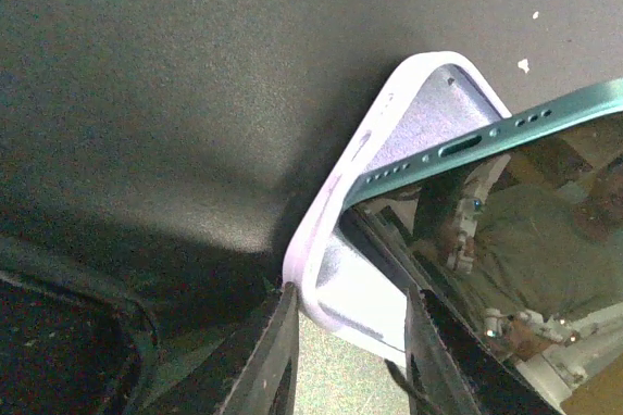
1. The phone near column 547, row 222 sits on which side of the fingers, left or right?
Right.
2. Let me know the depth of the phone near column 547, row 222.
7.9 centimetres.
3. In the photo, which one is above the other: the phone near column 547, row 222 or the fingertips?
The phone near column 547, row 222.
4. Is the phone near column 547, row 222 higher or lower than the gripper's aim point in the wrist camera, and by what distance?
Up 2.8 centimetres.
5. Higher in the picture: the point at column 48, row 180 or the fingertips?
The point at column 48, row 180.
